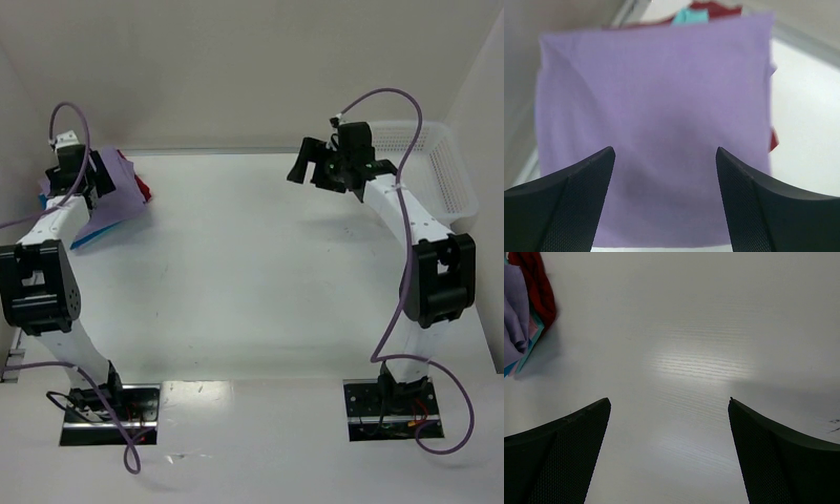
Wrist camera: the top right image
how much to nudge the hand left or right for the folded lavender cloth t-shirt at (x=656, y=89)
Answer in cm.

left by 1.0 centimetres

How far ahead along the tool axis is the folded lavender cloth t-shirt at (x=656, y=89) from the TCP?
[A] 7.4 centimetres
[B] 1.8 centimetres
[C] 3.6 centimetres
[D] 15.0 centimetres

[A] 7.4 centimetres

